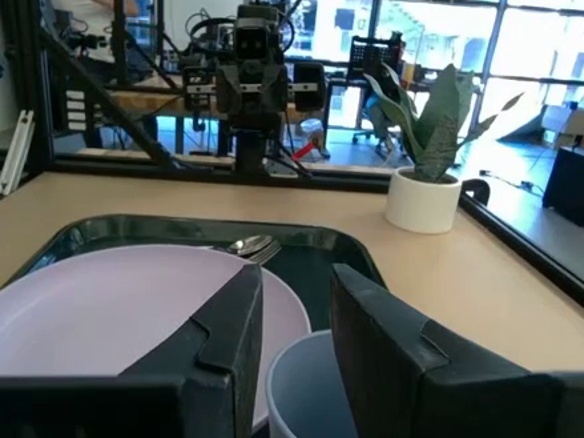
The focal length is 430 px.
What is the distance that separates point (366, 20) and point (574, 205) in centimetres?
260.0

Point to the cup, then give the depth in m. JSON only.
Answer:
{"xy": [305, 390], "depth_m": 0.206}

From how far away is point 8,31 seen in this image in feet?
2.12

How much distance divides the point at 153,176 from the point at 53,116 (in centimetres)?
21.6

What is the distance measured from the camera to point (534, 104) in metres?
4.81

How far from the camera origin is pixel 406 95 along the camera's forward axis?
0.61 m

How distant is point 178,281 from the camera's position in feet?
1.36

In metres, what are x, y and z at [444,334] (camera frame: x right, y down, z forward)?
(0.025, 0.019, 0.072)

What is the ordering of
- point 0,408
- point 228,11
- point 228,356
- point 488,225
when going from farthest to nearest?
point 228,11 > point 488,225 > point 228,356 > point 0,408

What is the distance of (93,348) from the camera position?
0.33 m

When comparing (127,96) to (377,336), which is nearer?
(377,336)

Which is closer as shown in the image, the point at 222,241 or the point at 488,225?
the point at 222,241

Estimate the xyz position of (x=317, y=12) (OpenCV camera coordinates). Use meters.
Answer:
(0.249, -2.075, 4.331)

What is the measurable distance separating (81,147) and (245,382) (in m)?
0.88

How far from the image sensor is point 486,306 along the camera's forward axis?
0.47 m

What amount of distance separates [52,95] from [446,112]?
2.181 feet

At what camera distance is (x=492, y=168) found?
4121 millimetres

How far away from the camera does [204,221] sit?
1.806 ft
